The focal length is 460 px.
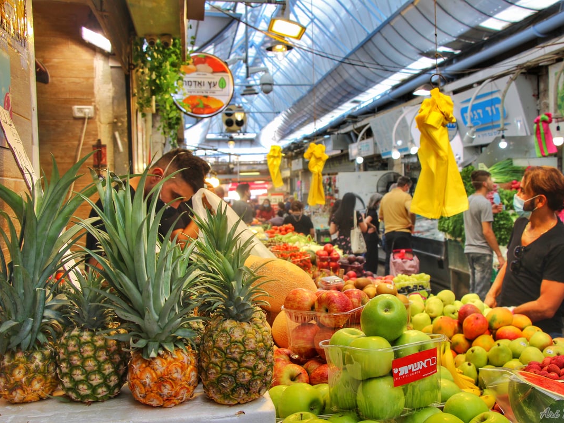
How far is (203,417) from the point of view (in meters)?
1.33

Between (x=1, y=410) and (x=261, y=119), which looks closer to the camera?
(x=1, y=410)

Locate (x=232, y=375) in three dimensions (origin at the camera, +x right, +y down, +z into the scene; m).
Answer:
(-0.15, 0.48, 1.35)

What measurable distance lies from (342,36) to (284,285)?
7.60 meters

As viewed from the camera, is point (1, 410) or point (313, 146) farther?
point (313, 146)

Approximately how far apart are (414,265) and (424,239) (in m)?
2.36

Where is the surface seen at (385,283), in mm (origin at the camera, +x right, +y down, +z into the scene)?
(687, 475, 3017)

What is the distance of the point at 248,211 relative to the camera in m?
11.6

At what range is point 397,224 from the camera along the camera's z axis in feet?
27.3

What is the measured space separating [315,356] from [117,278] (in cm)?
132

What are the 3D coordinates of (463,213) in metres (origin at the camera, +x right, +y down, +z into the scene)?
(2.86, 0.03, 7.12)

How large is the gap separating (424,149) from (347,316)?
2829 millimetres

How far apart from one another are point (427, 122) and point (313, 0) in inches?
249

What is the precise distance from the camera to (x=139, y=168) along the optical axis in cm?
631

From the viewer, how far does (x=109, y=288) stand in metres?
1.49

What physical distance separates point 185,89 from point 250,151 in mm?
26959

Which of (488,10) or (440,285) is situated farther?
(440,285)

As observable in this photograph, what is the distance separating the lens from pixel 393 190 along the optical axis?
8596 mm

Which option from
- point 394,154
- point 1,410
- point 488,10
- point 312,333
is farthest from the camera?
point 394,154

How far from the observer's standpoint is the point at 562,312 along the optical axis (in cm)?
376

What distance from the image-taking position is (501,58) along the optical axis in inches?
327

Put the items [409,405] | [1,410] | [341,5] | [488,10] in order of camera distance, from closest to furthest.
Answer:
[1,410], [409,405], [488,10], [341,5]

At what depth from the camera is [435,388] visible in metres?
1.76
